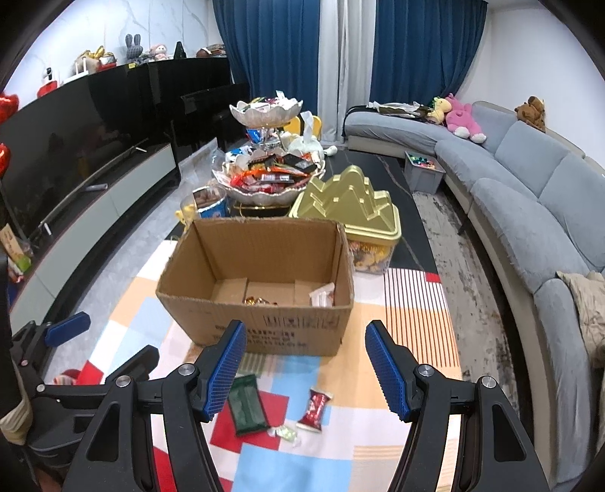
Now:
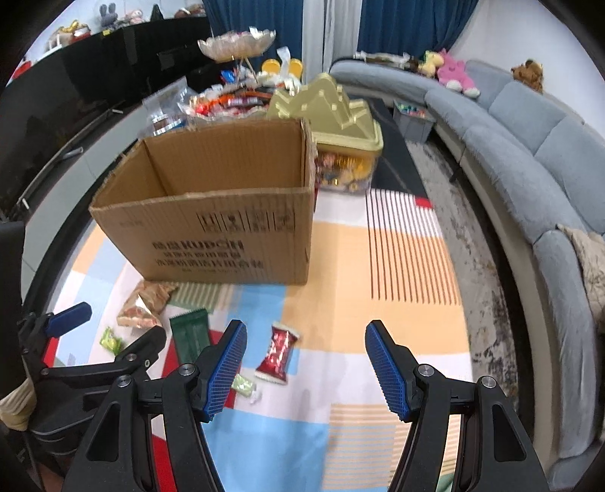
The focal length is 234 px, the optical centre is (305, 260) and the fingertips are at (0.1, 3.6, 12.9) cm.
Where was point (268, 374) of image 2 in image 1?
[307, 425]
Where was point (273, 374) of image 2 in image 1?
[311, 425]
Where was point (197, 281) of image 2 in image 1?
[245, 350]
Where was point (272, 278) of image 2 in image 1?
[311, 353]
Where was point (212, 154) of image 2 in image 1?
[258, 242]
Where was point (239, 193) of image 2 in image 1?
[300, 306]
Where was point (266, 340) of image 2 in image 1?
[306, 400]
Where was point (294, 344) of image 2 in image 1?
[327, 403]
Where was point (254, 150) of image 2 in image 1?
[295, 243]
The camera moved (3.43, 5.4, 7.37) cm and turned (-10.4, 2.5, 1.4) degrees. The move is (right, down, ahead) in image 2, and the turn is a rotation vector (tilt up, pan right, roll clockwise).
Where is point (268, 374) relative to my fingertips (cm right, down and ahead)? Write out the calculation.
Same point in image 1: (307, 425)
Lens distortion: too large to triangulate
Depth by eye ≈ 21.8 cm
Right of the camera ≈ -3.8 cm
Down from the camera ≈ 11.7 cm
From the fingertips = (right, down, depth) − fingertips = (-3.8, 11.7, 21.8) − (0.1, 3.6, 12.9) = (-3.9, 8.1, 8.9) cm
Between the fingers? no
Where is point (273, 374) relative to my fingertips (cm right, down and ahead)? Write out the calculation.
Same point in image 1: (311, 425)
Lens distortion: too large to triangulate
Depth by eye ≈ 21.6 cm
Right of the camera ≈ -3.3 cm
Down from the camera ≈ 11.5 cm
From the fingertips = (right, down, depth) − fingertips = (-3.3, 11.5, 21.6) − (0.1, 3.6, 12.9) = (-3.4, 7.9, 8.7) cm
Between the fingers? no
